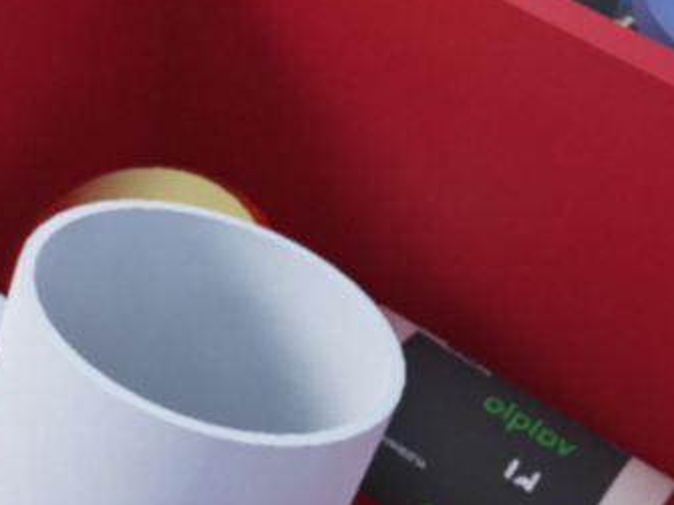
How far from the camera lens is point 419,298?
1.801ft

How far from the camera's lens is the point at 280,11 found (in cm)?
48.7

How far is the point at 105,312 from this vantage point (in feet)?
1.18

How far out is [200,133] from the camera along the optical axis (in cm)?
55.9
